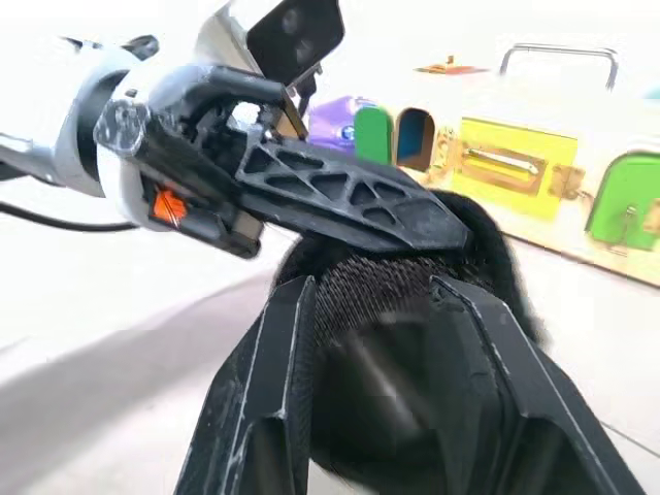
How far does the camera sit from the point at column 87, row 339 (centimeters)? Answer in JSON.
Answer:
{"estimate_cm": 27.8}
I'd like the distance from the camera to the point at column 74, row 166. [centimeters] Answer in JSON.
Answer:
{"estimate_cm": 14.5}
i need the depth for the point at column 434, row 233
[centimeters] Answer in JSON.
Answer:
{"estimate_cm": 11.7}
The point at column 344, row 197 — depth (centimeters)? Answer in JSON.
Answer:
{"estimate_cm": 11.9}
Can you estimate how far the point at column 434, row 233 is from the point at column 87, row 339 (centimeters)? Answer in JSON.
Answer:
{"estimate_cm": 26.2}
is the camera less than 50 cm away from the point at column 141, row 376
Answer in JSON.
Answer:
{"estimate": true}
